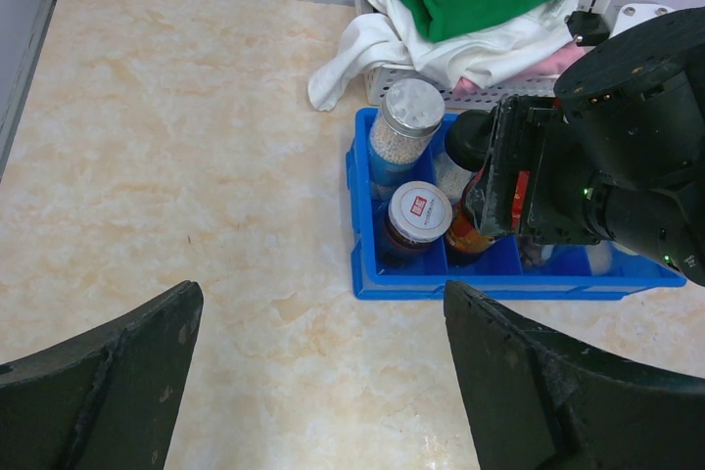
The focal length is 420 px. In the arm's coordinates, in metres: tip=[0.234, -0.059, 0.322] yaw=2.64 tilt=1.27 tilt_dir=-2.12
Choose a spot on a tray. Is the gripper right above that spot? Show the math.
Tray: at (563, 281)
Spot straight below the gripper: (279, 371)
Gap right in the picture ≈ 0.275 m
Gap up in the picture ≈ 0.081 m
Picture right, in the arm's axes = (cos(yaw), sin(yaw)) = (cos(2.64), sin(2.64)) = (-0.877, 0.481)
Picture up, in the arm's axes = (-sin(yaw), cos(yaw)) = (-0.481, -0.877)
Move = gap right × picture right + gap up × picture up = 0.275 × (-0.877, 0.481) + 0.081 × (-0.481, -0.877) = (-0.280, 0.061) m
Target = tip + move = (0.234, -0.059) + (-0.280, 0.061) = (-0.046, 0.002) m
Length of the move = √((-0.280)² + 0.061²) = 0.287 m
Lined up (within 0.02 m)? 0.287 ≥ 0.02, so no
